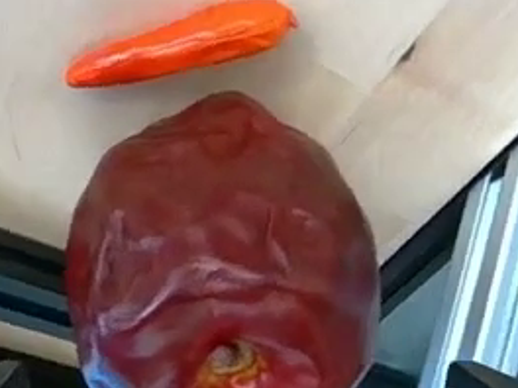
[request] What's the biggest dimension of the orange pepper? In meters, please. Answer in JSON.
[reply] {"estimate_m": 0.060}
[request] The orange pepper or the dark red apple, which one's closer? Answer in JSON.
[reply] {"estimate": "dark red apple"}
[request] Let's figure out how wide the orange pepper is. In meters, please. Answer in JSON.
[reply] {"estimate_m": 0.013}
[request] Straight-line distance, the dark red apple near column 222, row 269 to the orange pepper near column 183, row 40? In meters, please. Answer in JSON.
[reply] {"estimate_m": 0.068}
